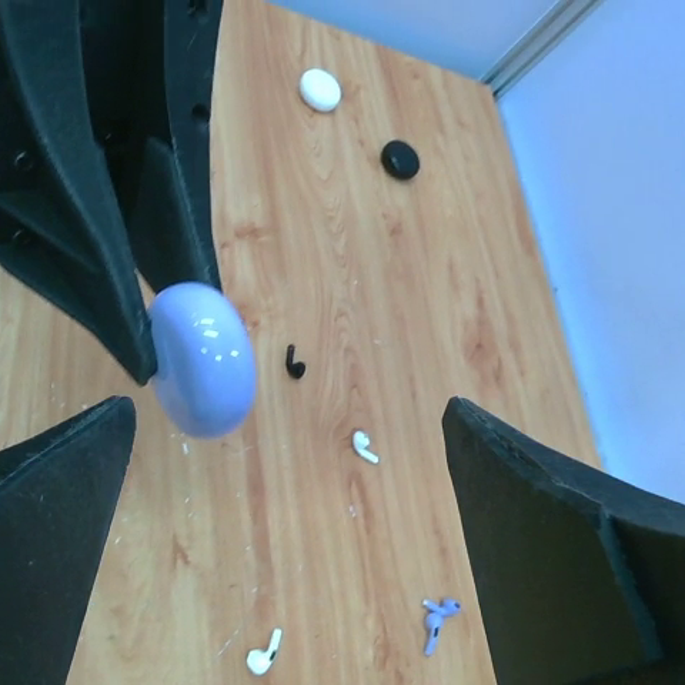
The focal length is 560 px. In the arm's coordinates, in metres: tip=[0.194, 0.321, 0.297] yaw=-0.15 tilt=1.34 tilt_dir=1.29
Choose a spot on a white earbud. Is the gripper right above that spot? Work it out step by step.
White earbud: pixel (260, 660)
Going straight down, the gripper lands at: (90, 521)
Offset right in the image ≈ 0.124 m
Offset up in the image ≈ -0.086 m
Image right, in the arm's axes = (cos(yaw), sin(yaw)) = (cos(-0.15), sin(-0.15)) = (0.989, -0.149)
Image up, in the arm's axes = (-sin(yaw), cos(yaw)) = (0.149, 0.989)
Move = offset right × image right + offset up × image up = 0.124 × (0.989, -0.149) + (-0.086) × (0.149, 0.989) = (0.110, -0.104) m
Target = tip + move = (0.194, 0.321) + (0.110, -0.104) = (0.304, 0.217) m
Length of the move = √(0.110² + (-0.104)²) = 0.151 m
Lined up (within 0.02 m)? 0.151 ≥ 0.02, so no
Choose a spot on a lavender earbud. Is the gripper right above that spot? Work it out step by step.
Lavender earbud: pixel (434, 620)
Going straight down, the gripper lands at: (90, 521)
Offset right in the image ≈ 0.282 m
Offset up in the image ≈ -0.064 m
Image right, in the arm's axes = (cos(yaw), sin(yaw)) = (cos(-0.15), sin(-0.15)) = (0.989, -0.149)
Image up, in the arm's axes = (-sin(yaw), cos(yaw)) = (0.149, 0.989)
Move = offset right × image right + offset up × image up = 0.282 × (0.989, -0.149) + (-0.064) × (0.149, 0.989) = (0.269, -0.105) m
Target = tip + move = (0.194, 0.321) + (0.269, -0.105) = (0.463, 0.216) m
Length of the move = √(0.269² + (-0.105)²) = 0.289 m
Lined up (within 0.02 m)? 0.289 ≥ 0.02, so no
